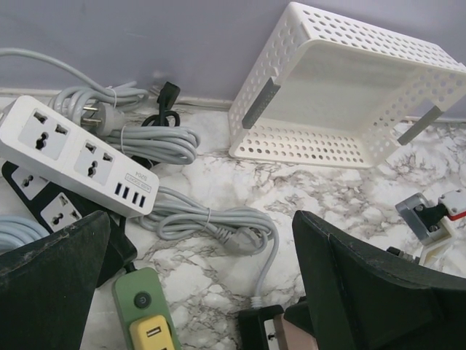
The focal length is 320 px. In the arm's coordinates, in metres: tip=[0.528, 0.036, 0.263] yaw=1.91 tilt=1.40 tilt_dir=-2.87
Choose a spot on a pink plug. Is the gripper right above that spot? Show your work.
Pink plug: pixel (288, 332)
Where the gripper would land: (136, 292)
Error right in the picture ~ 0.159 m
Error up in the picture ~ -0.036 m
Picture right, in the arm's axes = (cos(yaw), sin(yaw)) = (cos(1.91), sin(1.91)) = (-0.333, 0.943)
Picture up, in the arm's axes = (-sin(yaw), cos(yaw)) = (-0.943, -0.333)
Move = error right * picture right + error up * picture up = 0.159 * (-0.333, 0.943) + (-0.036) * (-0.943, -0.333) = (-0.019, 0.162) m
Target = tip + move = (0.528, 0.036) + (-0.019, 0.162) = (0.509, 0.198) m
Length of the move = sqrt((-0.019)**2 + 0.162**2) = 0.163 m
Lined up (within 0.02 m)? 0.163 >= 0.02, so no
